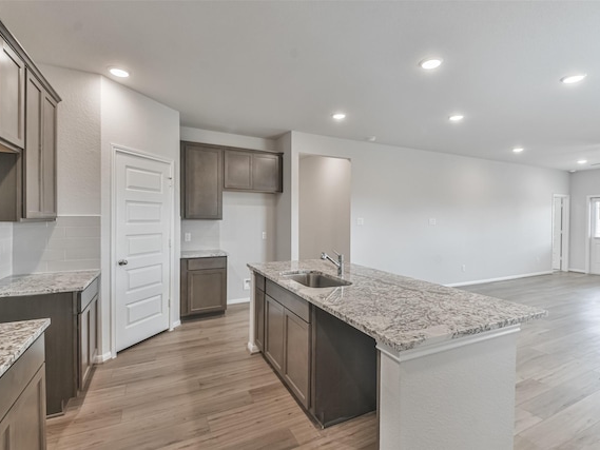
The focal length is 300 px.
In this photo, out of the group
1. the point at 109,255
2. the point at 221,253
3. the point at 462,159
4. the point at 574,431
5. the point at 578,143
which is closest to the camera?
the point at 574,431

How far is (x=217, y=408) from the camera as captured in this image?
2.25 meters

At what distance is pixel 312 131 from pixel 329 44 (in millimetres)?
2346

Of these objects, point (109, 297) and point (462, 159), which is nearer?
point (109, 297)

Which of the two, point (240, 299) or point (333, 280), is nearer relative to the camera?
point (333, 280)

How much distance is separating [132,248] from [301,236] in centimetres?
389

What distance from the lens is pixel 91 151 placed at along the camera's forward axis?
2.87 m

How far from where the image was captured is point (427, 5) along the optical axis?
6.07 ft

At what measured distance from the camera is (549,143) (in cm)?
513

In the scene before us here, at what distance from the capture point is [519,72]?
8.67 feet

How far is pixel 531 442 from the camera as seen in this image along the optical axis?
192 centimetres

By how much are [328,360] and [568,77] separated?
10.6 ft

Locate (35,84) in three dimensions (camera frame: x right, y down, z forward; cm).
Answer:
(-187, -99, 219)

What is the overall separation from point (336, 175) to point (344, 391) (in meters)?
4.26

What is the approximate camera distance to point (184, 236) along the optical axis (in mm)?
4477

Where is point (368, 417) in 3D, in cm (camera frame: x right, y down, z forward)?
(48, 135, 212)

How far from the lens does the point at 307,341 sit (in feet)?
6.76

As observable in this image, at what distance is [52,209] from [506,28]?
12.2 ft

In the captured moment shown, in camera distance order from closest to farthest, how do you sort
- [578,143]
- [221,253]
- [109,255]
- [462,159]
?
[109,255], [221,253], [578,143], [462,159]

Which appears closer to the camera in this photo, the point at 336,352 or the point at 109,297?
the point at 336,352

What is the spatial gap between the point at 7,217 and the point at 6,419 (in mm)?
1493

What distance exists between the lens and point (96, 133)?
289cm

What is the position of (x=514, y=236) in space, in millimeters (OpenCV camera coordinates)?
(4951, 271, 6955)
